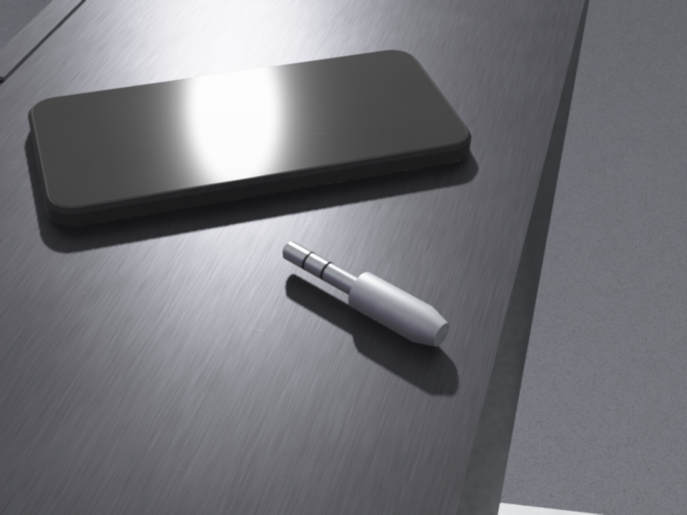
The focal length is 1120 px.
What's the z-distance of the surface at (445, 77) from the camera?
A) 132.4 in
B) 67.8 in
C) 34.7 in
D) 17.8 in
D
What's the z-distance of the plug seen at (375, 297) from the camera?
A) 6.9 in
B) 13.1 in
B
What's the z-distance of the surface at (182, 256) from the camera?
A) 43.3 in
B) 29.9 in
C) 20.6 in
D) 14.2 in
D
What's the z-distance of the surface at (96, 11) from the camera?
A) 10.5 in
B) 35.2 in
C) 5.8 in
D) 19.3 in
D
What's the z-distance of the surface at (574, 104) from the camera?
A) 68.3 in
B) 211.5 in
C) 120.2 in
D) 38.8 in
C
What's the z-distance of the surface at (631, 359) from the camera?
A) 31.1 in
B) 63.3 in
C) 44.4 in
D) 90.3 in
D
